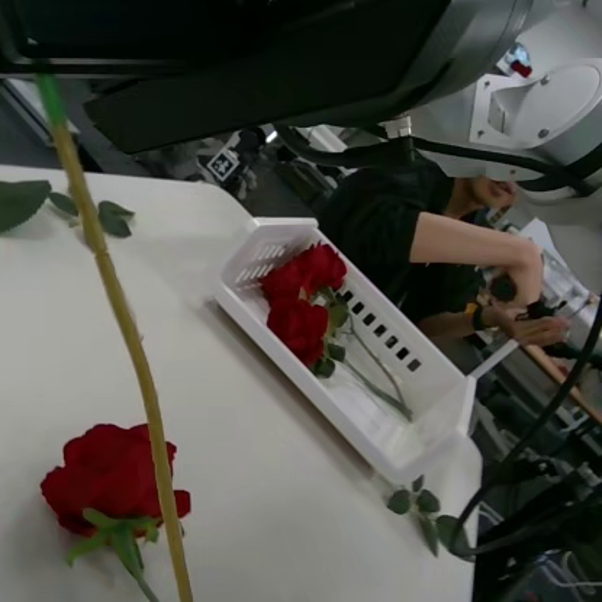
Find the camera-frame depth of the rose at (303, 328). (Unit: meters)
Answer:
0.722m
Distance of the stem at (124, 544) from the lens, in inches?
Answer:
14.1in
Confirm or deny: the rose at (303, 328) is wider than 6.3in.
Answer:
no
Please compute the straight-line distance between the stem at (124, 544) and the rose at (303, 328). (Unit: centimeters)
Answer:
41.7cm
